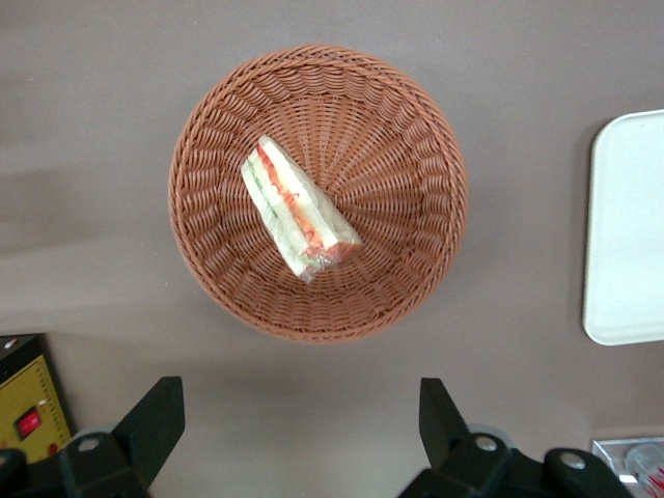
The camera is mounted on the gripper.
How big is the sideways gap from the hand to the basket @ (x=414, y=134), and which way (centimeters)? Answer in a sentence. The TCP must translate sideways to align with the basket @ (x=414, y=134), by 9.1 cm to the right.
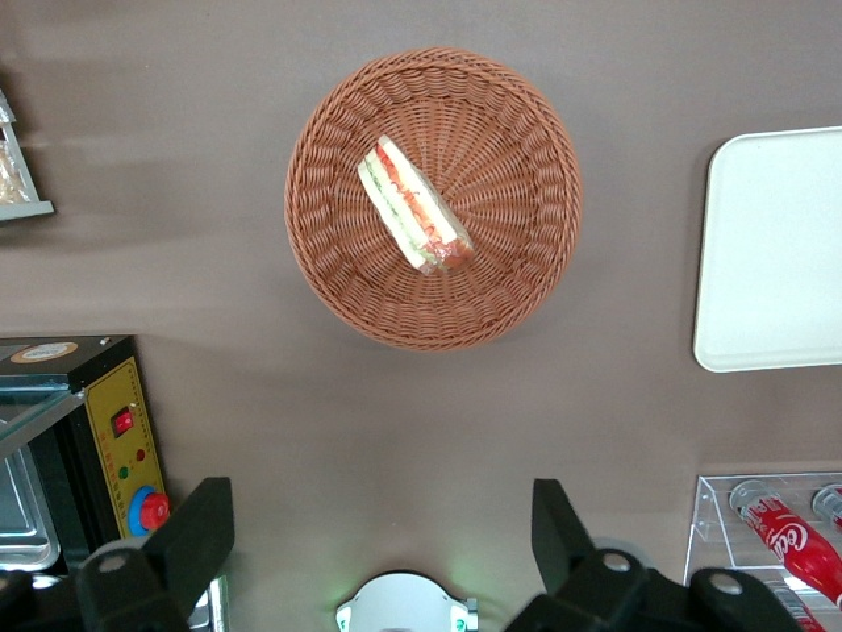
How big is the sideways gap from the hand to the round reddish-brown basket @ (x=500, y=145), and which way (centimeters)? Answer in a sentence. The TCP must translate sideways to align with the round reddish-brown basket @ (x=500, y=145), by 9.2 cm to the right.
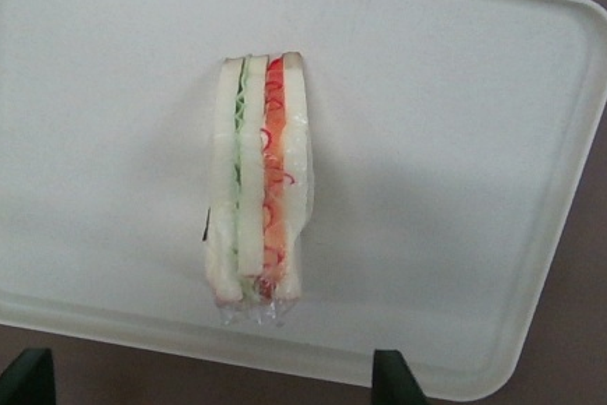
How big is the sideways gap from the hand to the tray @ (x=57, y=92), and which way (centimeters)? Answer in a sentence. The TCP must translate sideways to align with the tray @ (x=57, y=92), by 11.0 cm to the left.
